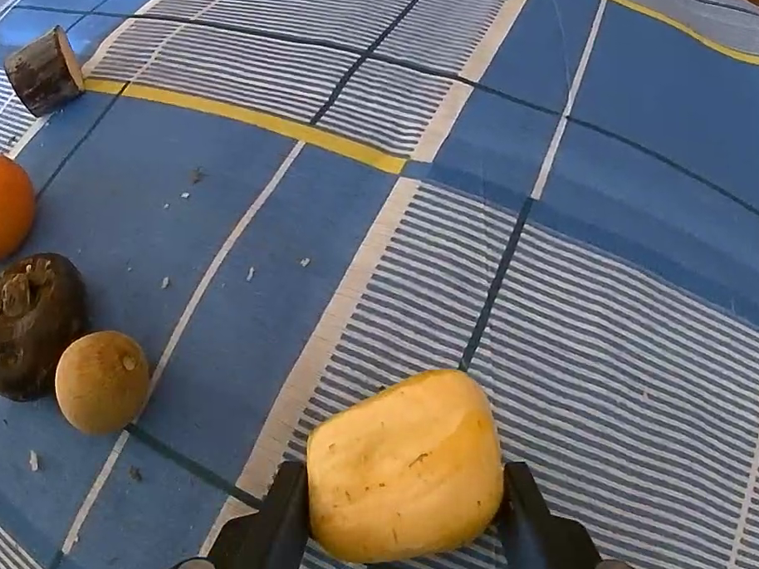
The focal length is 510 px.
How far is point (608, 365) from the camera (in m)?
0.133
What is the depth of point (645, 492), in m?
0.121
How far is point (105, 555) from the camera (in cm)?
11.2
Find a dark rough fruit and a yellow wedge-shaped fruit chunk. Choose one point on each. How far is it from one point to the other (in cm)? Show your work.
Dark rough fruit: pixel (23, 318), depth ≈ 11.5 cm
Yellow wedge-shaped fruit chunk: pixel (402, 468), depth ≈ 10.1 cm
Offset in the image plane ≈ 11.2 cm
Depth offset = 11.5 − 10.1 = 1.4 cm
Straight-line distance = √(offset in the image plane² + depth offset²) = √(11.2² + 1.4²) = 11.3 cm
